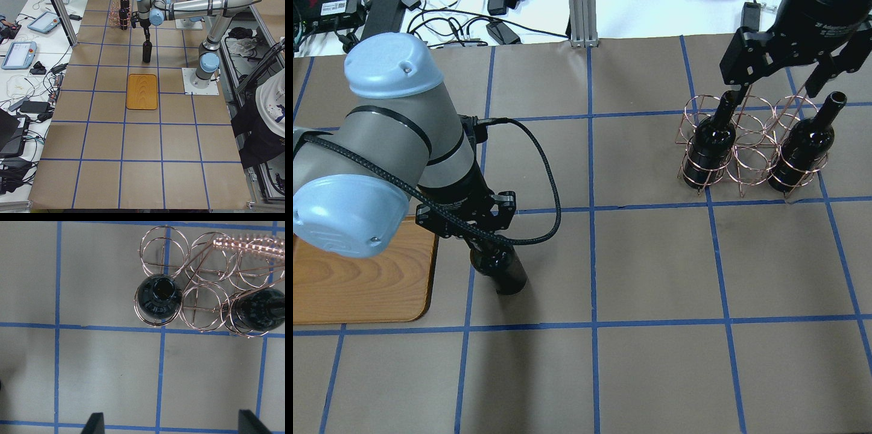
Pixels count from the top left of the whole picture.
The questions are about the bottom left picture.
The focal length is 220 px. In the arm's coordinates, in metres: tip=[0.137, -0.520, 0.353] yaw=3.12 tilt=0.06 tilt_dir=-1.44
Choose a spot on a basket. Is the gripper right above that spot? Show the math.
Basket: at (259, 245)
Going straight down, the gripper lands at: (160, 353)
Error right in the image ≈ 0.078 m
Error up in the image ≈ 0.132 m
Image right, in the arm's axes = (cos(yaw), sin(yaw)) = (cos(3.12), sin(3.12)) = (-1.000, 0.022)
Image up, in the arm's axes = (-sin(yaw), cos(yaw)) = (-0.022, -1.000)
Move = error right × image right + error up × image up = 0.078 × (-1.000, 0.022) + 0.132 × (-0.022, -1.000) = (-0.081, -0.130) m
Target = tip + move = (0.137, -0.520) + (-0.081, -0.130) = (0.056, -0.650) m
Length of the move = √((-0.081)² + (-0.130)²) = 0.153 m
Lined up (within 0.02 m)? 0.153 ≥ 0.02, so no
